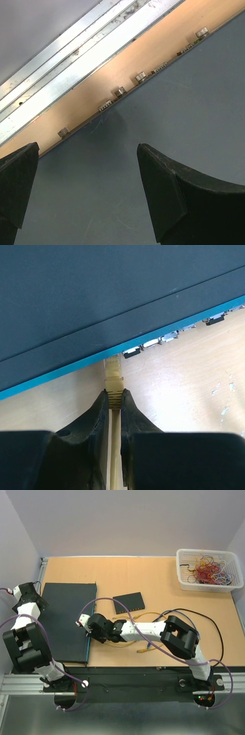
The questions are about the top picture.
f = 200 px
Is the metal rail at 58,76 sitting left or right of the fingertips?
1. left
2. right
1
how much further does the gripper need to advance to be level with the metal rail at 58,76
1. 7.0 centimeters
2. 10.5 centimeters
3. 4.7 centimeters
2
